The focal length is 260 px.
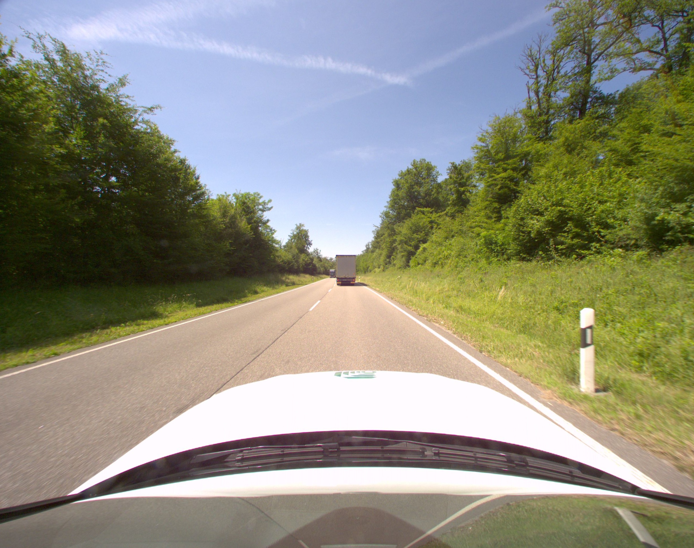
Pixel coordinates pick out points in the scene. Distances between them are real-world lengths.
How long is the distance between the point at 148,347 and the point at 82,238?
13241 mm

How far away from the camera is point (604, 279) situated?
773 cm

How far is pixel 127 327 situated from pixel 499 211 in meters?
25.4

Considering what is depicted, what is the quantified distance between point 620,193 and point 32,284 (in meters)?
25.8

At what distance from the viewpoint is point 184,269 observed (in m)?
21.0

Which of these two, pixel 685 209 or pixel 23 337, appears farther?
pixel 685 209

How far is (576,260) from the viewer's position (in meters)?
11.1

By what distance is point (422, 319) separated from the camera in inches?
339

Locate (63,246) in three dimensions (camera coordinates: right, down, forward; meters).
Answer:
(-14.46, -1.30, 13.00)

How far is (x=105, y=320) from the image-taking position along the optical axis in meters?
8.34

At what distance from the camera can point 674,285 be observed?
609 centimetres

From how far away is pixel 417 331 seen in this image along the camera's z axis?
270 inches

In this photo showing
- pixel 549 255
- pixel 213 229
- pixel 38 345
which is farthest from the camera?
pixel 213 229

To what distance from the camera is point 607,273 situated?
8.22m

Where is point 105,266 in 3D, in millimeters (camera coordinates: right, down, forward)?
(-12572, -290, 13269)

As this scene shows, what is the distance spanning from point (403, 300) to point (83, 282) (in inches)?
651

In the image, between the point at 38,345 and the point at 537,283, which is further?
the point at 537,283

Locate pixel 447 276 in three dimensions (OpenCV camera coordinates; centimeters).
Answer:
(786, 30, 2135)

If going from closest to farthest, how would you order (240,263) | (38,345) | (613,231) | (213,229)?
1. (38,345)
2. (613,231)
3. (213,229)
4. (240,263)

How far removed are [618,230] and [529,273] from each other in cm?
347

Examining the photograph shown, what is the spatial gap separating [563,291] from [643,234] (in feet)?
10.2

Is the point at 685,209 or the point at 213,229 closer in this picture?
the point at 685,209

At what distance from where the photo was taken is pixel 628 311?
627cm
